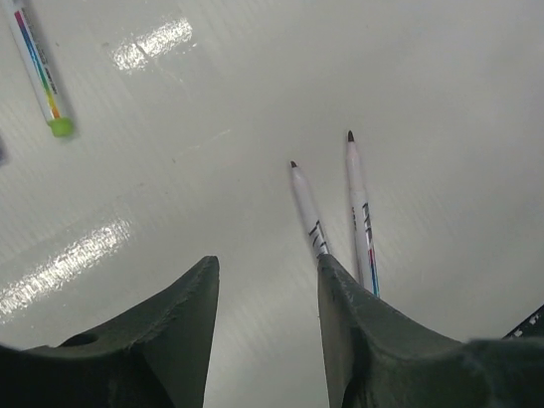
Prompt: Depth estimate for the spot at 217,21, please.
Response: Looks like 0.217 m.

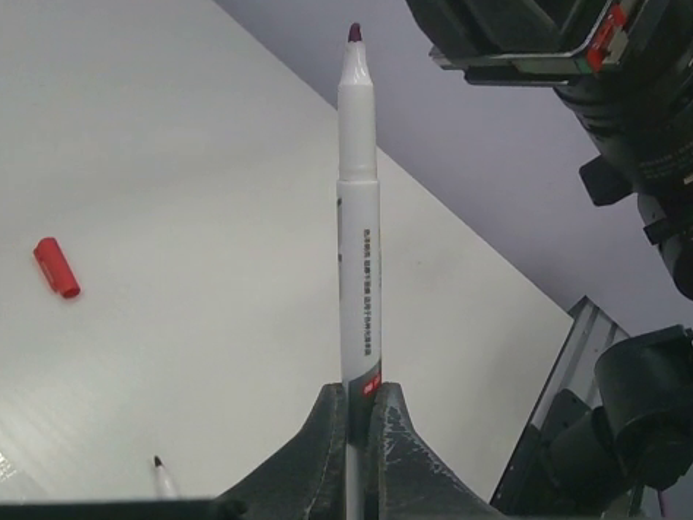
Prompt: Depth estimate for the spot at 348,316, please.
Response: Looks like 0.136 m.

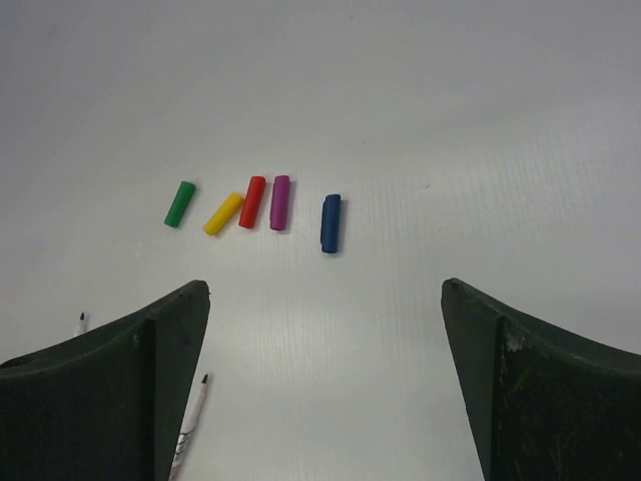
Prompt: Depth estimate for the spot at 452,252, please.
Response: Looks like 0.252 m.

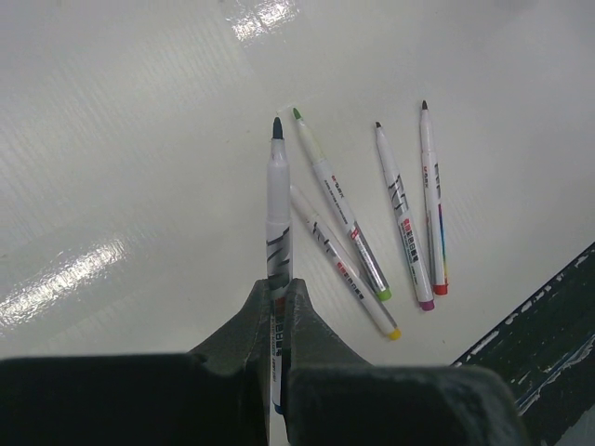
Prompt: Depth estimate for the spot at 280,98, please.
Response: Looks like 0.220 m.

